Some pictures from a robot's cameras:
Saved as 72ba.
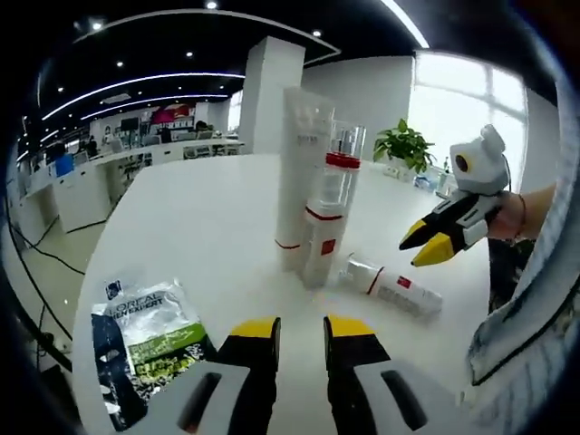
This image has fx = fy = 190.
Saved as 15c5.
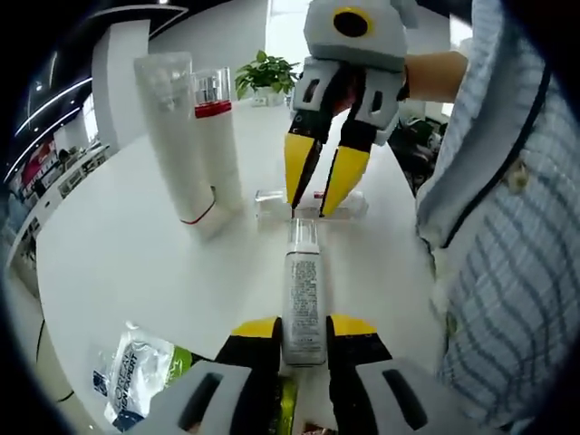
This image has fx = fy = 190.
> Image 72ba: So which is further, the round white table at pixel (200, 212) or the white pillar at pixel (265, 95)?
Given the round white table at pixel (200, 212) and the white pillar at pixel (265, 95), the farther one from the lens is the white pillar.
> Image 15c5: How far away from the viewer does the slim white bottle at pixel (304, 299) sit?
The camera sees the slim white bottle at pixel (304, 299) at a depth of 11.7 centimetres.
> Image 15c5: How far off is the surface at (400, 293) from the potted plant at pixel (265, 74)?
The estimated distance from the surface at (400, 293) to the potted plant at pixel (265, 74) is 123.8 centimetres.
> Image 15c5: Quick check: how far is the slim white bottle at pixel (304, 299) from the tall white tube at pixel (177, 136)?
The Euclidean distance from the slim white bottle at pixel (304, 299) to the tall white tube at pixel (177, 136) measures 14.9 centimetres.
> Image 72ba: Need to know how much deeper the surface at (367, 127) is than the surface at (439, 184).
Along the optical axis, the surface at (367, 127) lies beyond the surface at (439, 184) by 146.5 centimetres.
